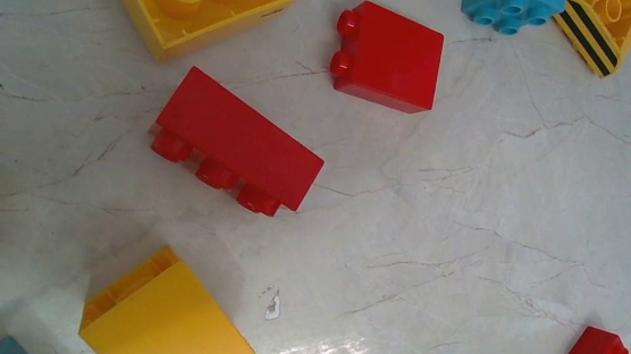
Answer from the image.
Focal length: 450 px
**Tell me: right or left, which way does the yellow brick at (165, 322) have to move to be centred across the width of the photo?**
right

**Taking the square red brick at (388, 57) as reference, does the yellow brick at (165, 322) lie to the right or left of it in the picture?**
left

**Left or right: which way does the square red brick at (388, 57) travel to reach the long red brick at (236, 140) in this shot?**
left

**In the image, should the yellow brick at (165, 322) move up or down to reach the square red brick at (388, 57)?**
up

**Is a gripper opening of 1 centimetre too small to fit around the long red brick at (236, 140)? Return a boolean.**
true

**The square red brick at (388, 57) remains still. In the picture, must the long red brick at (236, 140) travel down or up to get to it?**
up

